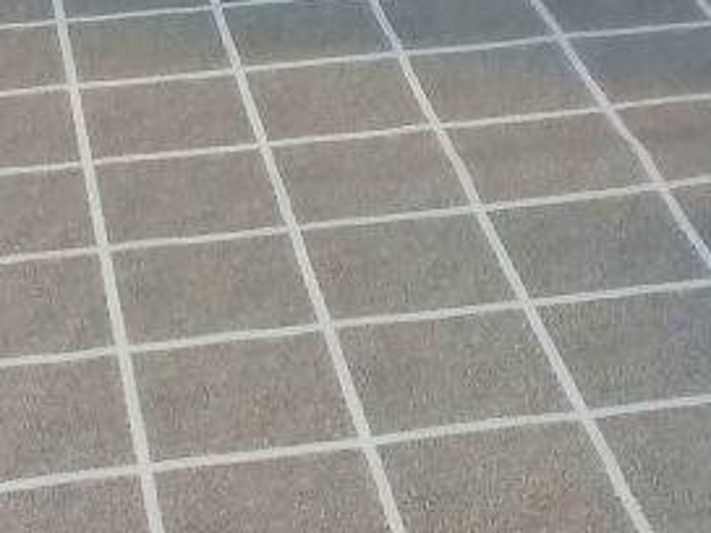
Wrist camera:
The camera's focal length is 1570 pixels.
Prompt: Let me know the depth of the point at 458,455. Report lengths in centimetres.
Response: 35.9 cm

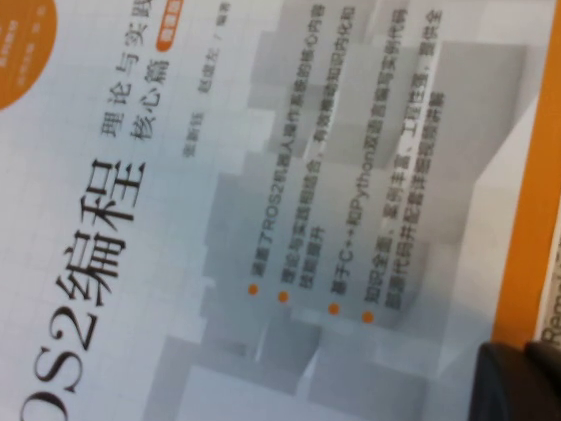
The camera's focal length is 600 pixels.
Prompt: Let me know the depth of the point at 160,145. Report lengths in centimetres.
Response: 17.6 cm

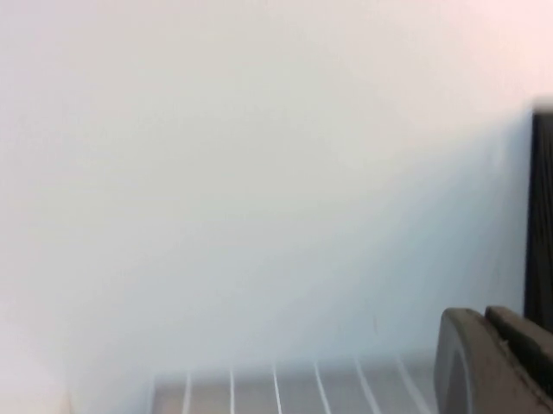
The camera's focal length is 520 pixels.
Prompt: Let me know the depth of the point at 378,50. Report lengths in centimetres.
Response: 57.0 cm

